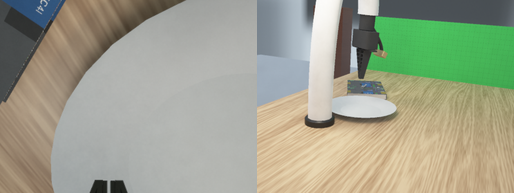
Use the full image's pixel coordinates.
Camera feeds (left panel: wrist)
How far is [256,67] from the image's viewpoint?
0.602 feet

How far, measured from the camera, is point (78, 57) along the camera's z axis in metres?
0.185

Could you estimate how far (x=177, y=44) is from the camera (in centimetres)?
16.7

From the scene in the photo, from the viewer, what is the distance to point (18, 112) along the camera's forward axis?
0.200m

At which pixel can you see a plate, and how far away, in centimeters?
[212, 132], 20.4 centimeters

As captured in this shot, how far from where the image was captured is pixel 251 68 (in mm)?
184

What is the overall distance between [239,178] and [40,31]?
0.566 feet

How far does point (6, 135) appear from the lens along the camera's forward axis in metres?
0.208

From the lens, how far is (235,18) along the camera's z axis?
0.160m

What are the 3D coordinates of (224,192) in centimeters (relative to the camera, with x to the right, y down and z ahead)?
(7.3, 7.3, 22.5)

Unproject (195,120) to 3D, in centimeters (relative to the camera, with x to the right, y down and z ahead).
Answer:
(4.5, 1.6, 20.0)

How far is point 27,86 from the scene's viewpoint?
19.3cm
